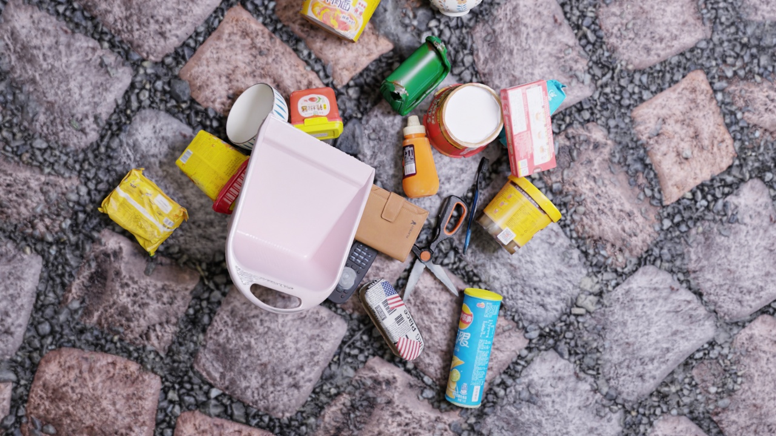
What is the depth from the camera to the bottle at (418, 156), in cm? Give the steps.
Edge pixels: (417, 115), (417, 197)
Physical size across the line of sight ≈ 14.9 cm
Apparent size = 197 − 115 = 82 px
Focal length ≈ 560 px
Depth = focal length × physical size / apparent size = 560 × 14.9 / 82 = 101.8 cm
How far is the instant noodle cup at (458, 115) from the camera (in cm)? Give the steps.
Edge pixels: (422, 121), (503, 121)
Physical size across the line of sight ≈ 14.3 cm
Apparent size = 503 − 422 = 81 px
Depth = focal length × physical size / apparent size = 560 × 14.3 / 81 = 98.9 cm
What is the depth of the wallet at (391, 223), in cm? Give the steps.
Edge pixels: (363, 211), (417, 237)
Physical size across the line of sight ≈ 10.9 cm
Apparent size = √((417 − 363)² + (237 − 211)²) = 60 px
Depth = focal length × physical size / apparent size = 560 × 10.9 / 60 = 101.7 cm
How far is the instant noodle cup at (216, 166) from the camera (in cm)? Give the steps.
Edge pixels: (179, 156), (239, 193)
Physical size across the line of sight ≈ 12.1 cm
Apparent size = √((239 − 179)² + (193 − 156)²) = 70 px
Depth = focal length × physical size / apparent size = 560 × 12.1 / 70 = 96.8 cm
